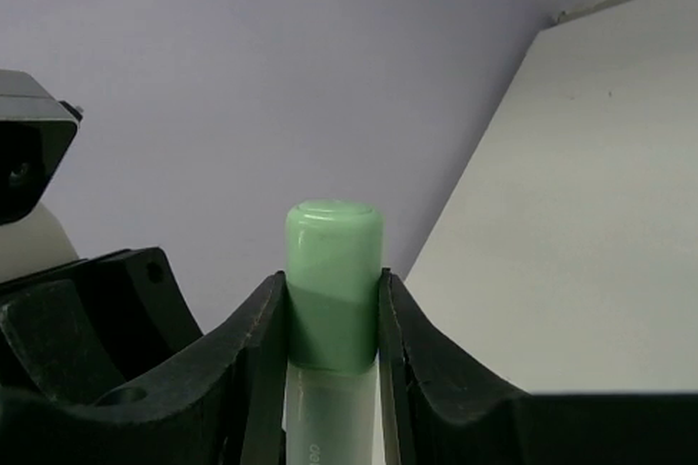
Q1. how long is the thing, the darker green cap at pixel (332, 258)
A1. around 4.1 centimeters

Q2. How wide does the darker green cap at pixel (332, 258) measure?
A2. around 2.1 centimeters

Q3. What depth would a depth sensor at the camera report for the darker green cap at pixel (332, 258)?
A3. around 13.2 centimeters

